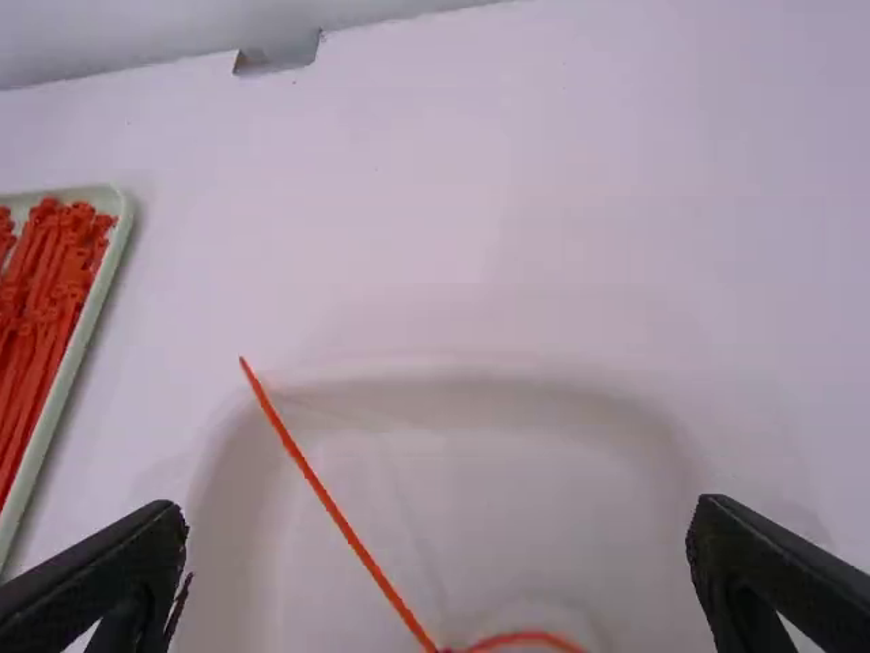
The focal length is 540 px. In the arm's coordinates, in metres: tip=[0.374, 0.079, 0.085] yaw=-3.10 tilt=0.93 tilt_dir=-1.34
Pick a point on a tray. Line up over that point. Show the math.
Tray: pixel (106, 197)
Going straight down, the gripper lands at: (518, 562)
Offset right in the image ≈ -0.247 m
Offset up in the image ≈ 0.217 m
Image right, in the arm's axes = (cos(yaw), sin(yaw)) = (cos(-3.10), sin(-3.10)) = (-0.999, -0.042)
Image up, in the arm's axes = (-sin(yaw), cos(yaw)) = (0.042, -0.999)
Move = offset right × image right + offset up × image up = -0.247 × (-0.999, -0.042) + 0.217 × (0.042, -0.999) = (0.256, -0.206) m
New position = tip + move = (0.374, 0.079) + (0.256, -0.206) = (0.630, -0.127) m
Distance to move = √(0.256² + (-0.206)²) = 0.329 m
Lined up already (within 0.02 m)? 0.329 ≥ 0.02, so no
